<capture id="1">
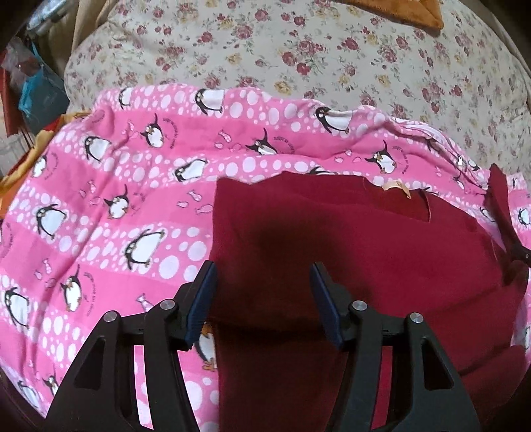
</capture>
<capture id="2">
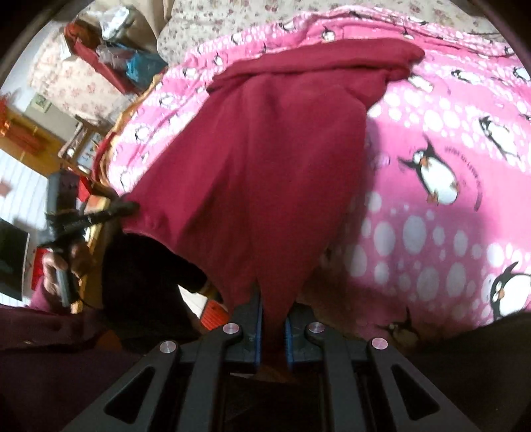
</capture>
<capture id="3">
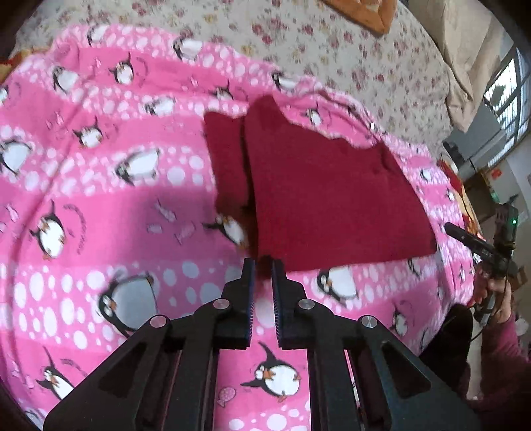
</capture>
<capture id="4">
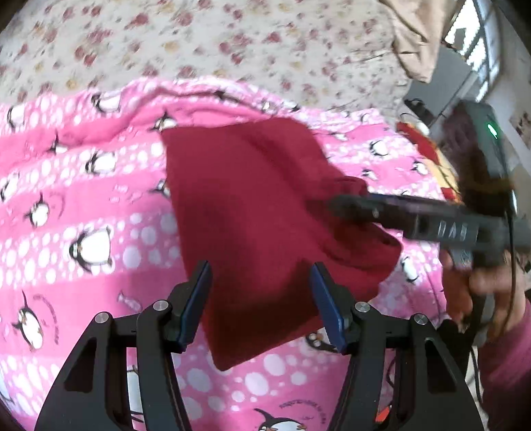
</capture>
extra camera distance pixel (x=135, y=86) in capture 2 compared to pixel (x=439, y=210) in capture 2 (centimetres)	68
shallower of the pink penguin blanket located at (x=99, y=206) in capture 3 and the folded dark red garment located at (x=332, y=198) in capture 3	pink penguin blanket
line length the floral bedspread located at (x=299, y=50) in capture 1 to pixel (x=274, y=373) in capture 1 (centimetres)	40
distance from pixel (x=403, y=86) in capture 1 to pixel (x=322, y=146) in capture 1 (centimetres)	20
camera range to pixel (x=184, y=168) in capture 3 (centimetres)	20
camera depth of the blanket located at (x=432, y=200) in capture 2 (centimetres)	11
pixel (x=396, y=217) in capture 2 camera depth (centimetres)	13
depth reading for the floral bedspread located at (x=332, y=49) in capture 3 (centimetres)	33
